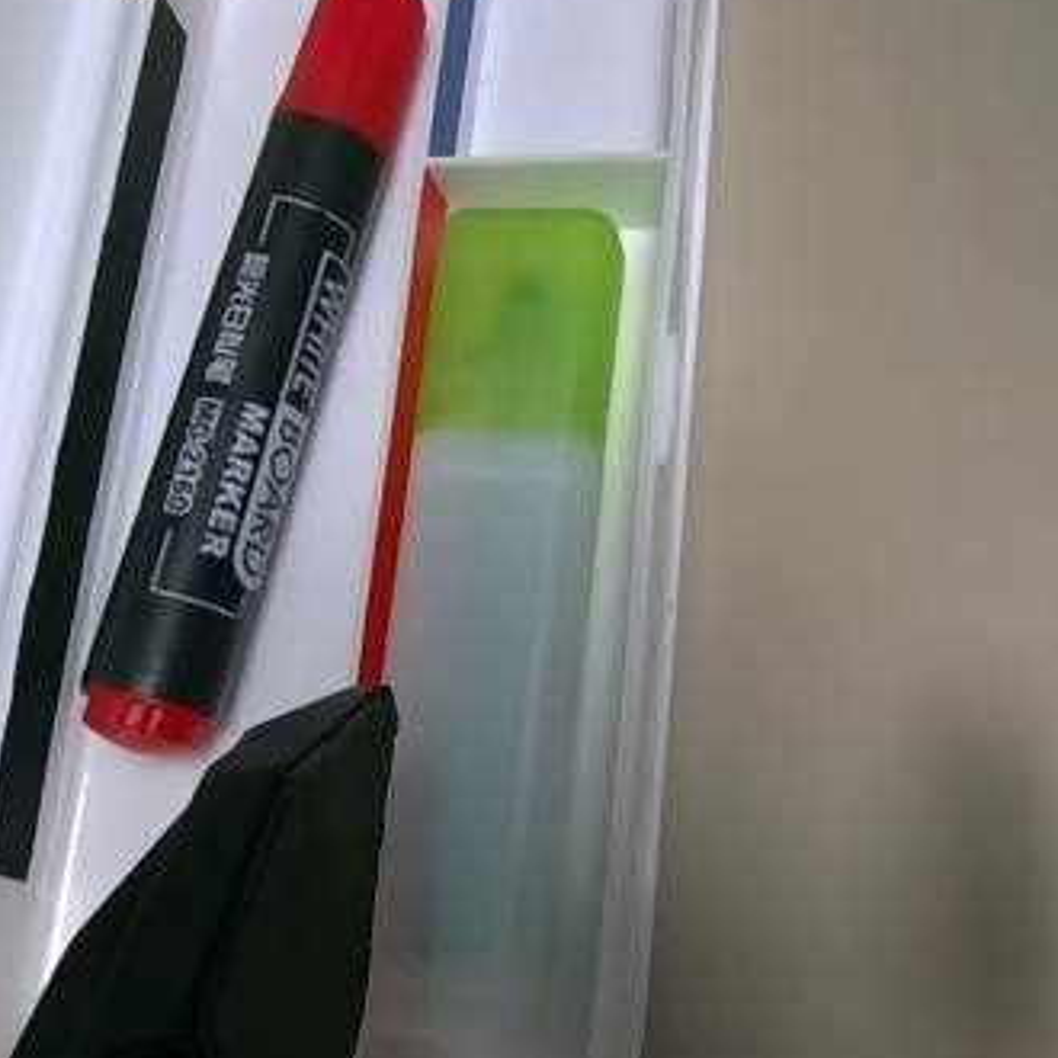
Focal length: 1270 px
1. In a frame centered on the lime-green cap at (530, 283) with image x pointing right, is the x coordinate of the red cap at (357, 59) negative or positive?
negative
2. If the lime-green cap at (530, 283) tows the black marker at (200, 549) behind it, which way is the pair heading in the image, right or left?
right
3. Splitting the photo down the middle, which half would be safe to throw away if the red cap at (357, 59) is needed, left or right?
right
